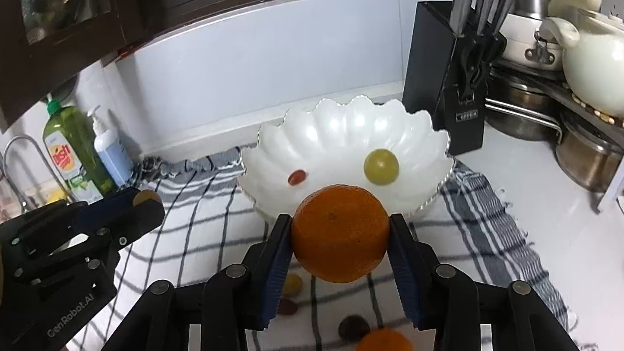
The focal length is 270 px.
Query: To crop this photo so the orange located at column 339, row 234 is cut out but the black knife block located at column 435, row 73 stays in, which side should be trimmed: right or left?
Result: left
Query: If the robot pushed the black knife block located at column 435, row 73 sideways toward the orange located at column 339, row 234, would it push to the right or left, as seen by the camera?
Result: left
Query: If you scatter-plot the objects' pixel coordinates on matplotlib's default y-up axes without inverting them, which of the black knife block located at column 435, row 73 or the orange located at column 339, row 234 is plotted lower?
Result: the black knife block
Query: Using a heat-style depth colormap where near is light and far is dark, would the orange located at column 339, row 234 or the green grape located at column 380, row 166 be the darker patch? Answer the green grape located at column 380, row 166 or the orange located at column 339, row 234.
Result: the green grape
